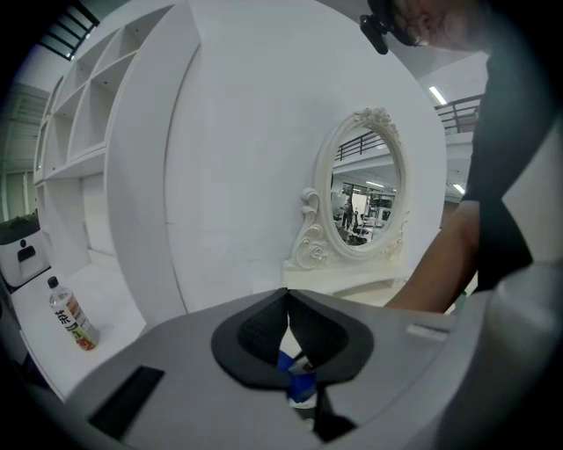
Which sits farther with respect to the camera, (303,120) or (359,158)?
(359,158)

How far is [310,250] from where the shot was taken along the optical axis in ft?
1.674

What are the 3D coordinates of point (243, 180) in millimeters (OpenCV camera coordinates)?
(-147, -156, 453)

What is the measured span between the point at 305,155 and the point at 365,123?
12.45 inches

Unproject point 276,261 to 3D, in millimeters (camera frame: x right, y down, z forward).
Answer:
(-31, 160, 546)

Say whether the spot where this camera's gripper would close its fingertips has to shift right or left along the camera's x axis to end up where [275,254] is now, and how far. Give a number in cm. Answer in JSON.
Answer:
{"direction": "left", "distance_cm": 4.2}

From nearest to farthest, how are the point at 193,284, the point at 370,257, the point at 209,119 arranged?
the point at 209,119 < the point at 193,284 < the point at 370,257

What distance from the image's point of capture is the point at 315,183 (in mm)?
473

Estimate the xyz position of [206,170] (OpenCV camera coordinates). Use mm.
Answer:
(-280, -191, 420)

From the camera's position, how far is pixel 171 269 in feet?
1.502

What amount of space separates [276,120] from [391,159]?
600 mm

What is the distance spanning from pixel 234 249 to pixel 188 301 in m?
0.397

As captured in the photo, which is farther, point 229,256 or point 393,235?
point 393,235

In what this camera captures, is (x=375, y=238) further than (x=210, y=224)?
Yes

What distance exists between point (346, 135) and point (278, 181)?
0.328 meters

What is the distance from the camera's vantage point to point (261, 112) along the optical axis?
0.399 m

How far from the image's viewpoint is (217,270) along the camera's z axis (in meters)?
0.510

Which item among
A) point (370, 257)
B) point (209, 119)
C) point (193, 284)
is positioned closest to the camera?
point (209, 119)

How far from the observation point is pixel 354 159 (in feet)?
1.662

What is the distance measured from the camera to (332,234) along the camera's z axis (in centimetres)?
51.1

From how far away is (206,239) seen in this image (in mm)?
475

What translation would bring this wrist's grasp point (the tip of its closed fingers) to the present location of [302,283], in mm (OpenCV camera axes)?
(60, 173, 364)

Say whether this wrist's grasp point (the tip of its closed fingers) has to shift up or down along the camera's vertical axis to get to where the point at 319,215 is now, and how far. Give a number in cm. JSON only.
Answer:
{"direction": "up", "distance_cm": 8.4}

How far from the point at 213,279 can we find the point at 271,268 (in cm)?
26.2

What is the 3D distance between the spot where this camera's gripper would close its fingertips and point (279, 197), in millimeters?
410

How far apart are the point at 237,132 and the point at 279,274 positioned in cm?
59.4
